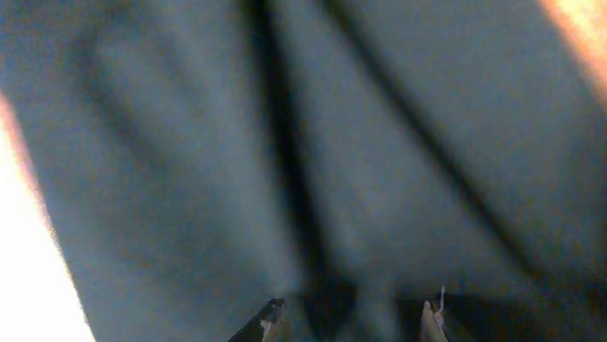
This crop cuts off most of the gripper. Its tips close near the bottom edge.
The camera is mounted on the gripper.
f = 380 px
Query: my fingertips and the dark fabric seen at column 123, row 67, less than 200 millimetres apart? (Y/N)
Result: Y
